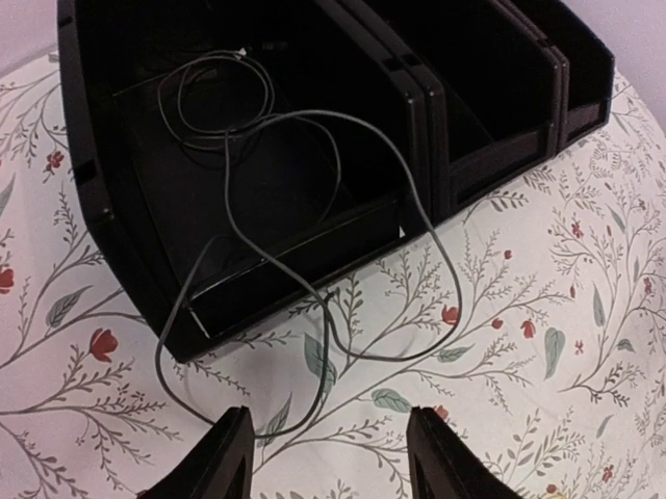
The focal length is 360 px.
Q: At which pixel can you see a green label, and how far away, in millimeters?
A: I can't see the green label here.
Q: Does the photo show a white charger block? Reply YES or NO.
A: NO
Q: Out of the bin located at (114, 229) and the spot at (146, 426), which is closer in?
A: the bin located at (114, 229)
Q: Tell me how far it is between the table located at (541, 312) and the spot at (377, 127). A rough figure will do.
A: 152 millimetres
